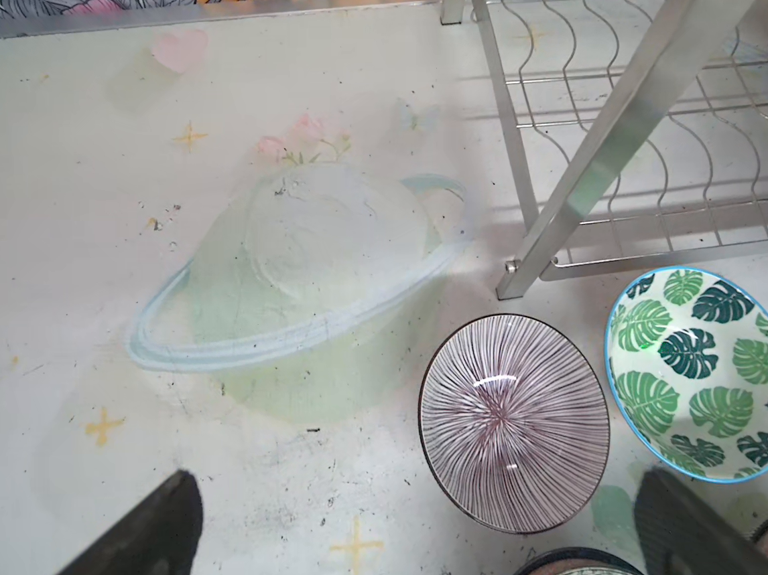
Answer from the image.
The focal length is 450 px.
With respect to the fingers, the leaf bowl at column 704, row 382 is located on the right.
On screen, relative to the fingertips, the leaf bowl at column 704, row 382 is higher.
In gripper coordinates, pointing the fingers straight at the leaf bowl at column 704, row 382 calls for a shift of 20.5 centimeters right and 14.0 centimeters down.
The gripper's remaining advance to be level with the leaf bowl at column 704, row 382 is 18.3 centimeters.
